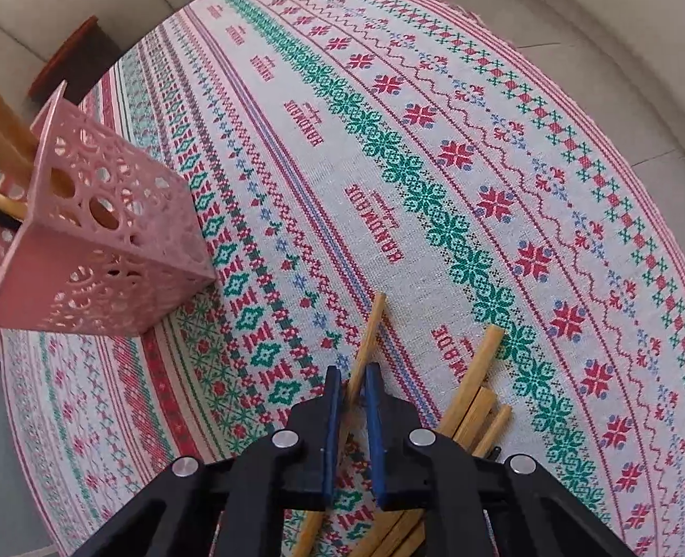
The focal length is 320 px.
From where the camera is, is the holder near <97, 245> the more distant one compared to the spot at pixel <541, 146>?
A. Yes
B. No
B

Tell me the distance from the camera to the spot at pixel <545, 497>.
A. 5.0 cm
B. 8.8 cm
A

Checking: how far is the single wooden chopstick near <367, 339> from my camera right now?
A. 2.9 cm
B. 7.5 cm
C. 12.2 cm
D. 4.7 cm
C

